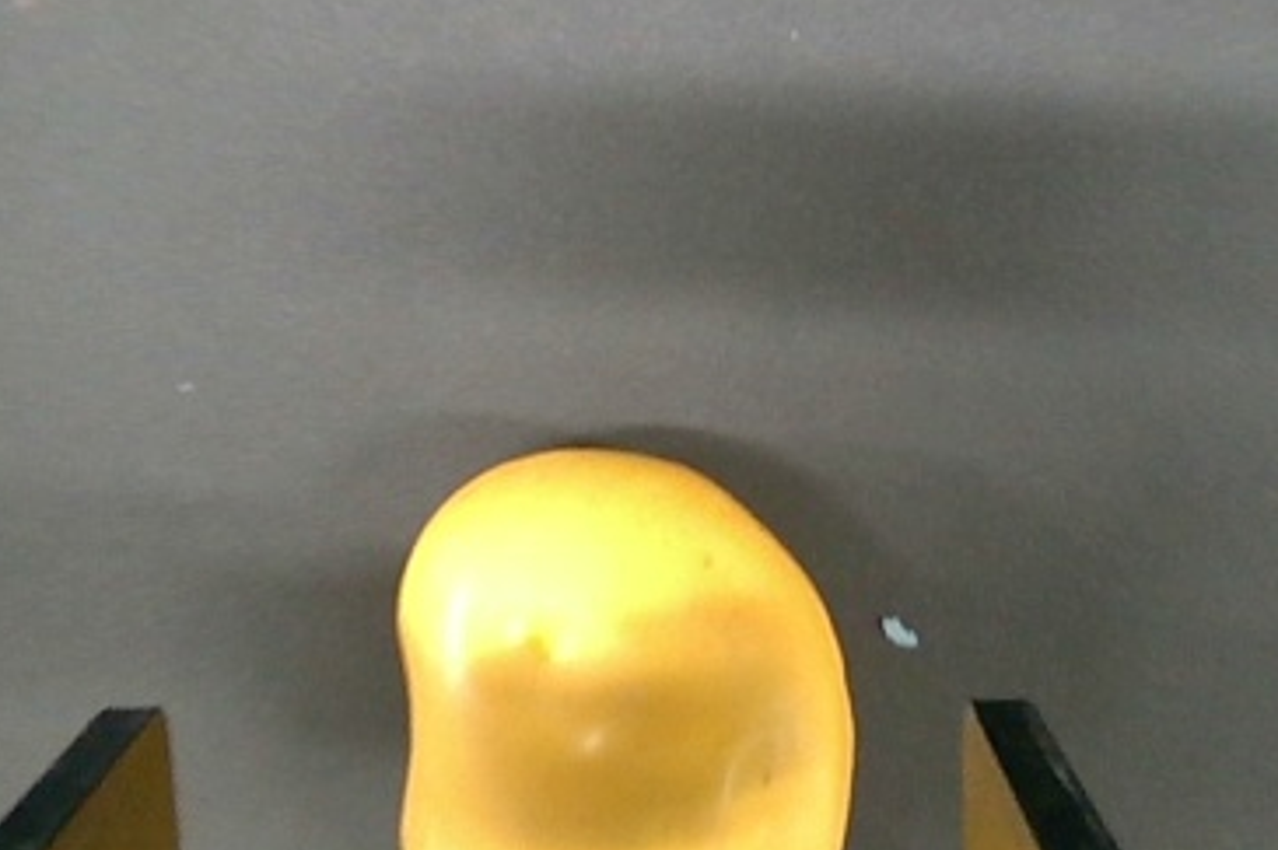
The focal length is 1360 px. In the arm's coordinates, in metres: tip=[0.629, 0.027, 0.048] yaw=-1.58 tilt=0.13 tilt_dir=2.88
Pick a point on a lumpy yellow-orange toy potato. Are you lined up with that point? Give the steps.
Lumpy yellow-orange toy potato: pixel (628, 701)
Where the gripper would land: (575, 779)
Offset right in the image ~ 0.007 m
Offset up in the image ~ 0.010 m
Image right, in the arm's axes = (cos(yaw), sin(yaw)) = (cos(-1.58), sin(-1.58)) = (-0.009, -1.000)
Image up, in the arm's axes = (-sin(yaw), cos(yaw)) = (1.000, -0.009)
Move = offset right * image right + offset up * image up = 0.007 * (-0.009, -1.000) + 0.010 * (1.000, -0.009) = (0.010, -0.007) m
Target = tip + move = (0.629, 0.027) + (0.010, -0.007) = (0.639, 0.020) m
Distance to move = sqrt(0.010**2 + (-0.007)**2) = 0.012 m
Lined up (within 0.02 m)? 0.012 < 0.02, so yes
